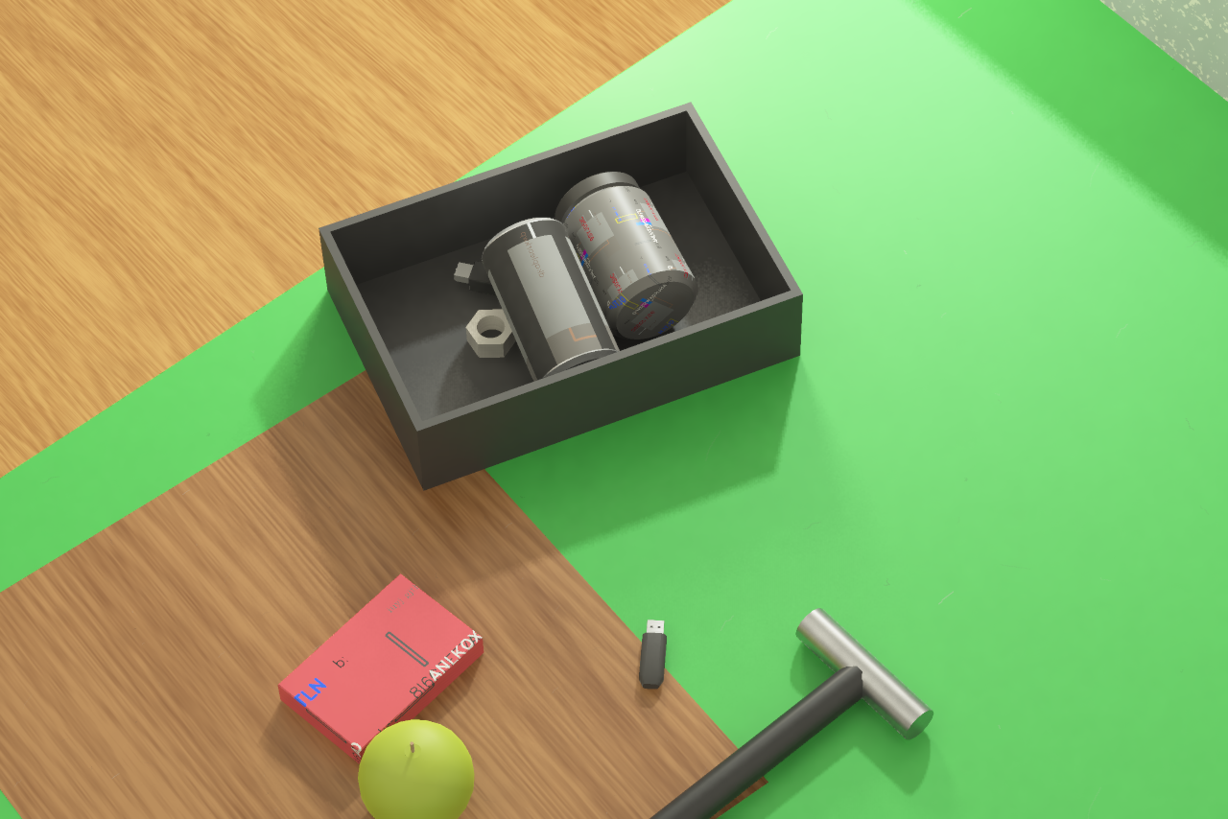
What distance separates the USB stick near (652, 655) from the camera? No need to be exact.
About 8 feet.
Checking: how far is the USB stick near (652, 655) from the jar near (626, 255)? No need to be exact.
About 1 foot.
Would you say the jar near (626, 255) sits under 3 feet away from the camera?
No.
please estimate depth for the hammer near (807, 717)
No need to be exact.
About 8 feet.
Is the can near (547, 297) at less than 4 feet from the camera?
No.
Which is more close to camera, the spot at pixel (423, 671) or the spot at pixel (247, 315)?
The spot at pixel (423, 671).
